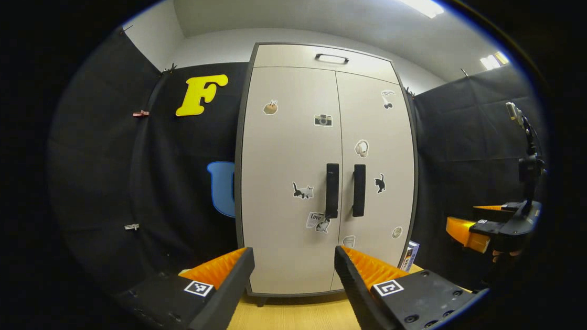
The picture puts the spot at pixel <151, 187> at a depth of 67.7 cm.
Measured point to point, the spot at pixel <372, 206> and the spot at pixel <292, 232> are 23.5 cm apart.
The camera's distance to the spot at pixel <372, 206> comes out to 42.1 cm.
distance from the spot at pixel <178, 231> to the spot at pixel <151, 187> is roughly 31.7 cm
